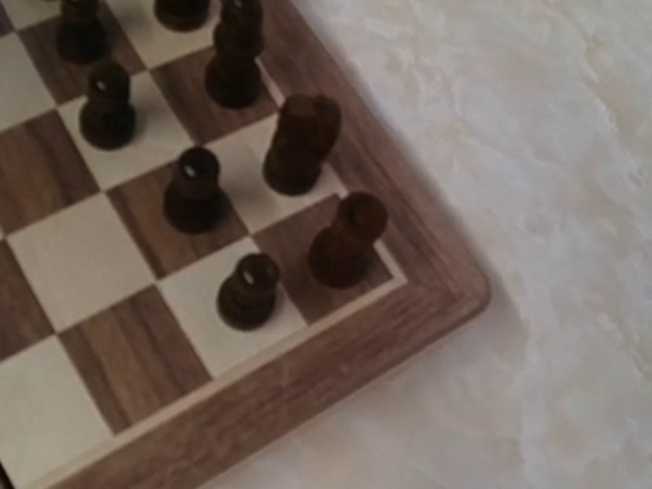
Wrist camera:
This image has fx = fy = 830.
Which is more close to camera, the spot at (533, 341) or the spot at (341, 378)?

spot at (341, 378)

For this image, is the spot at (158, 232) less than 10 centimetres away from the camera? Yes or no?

no

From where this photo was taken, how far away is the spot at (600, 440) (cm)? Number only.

25.9

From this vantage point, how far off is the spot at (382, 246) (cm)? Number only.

24.1

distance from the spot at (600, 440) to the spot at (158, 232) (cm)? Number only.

15.5

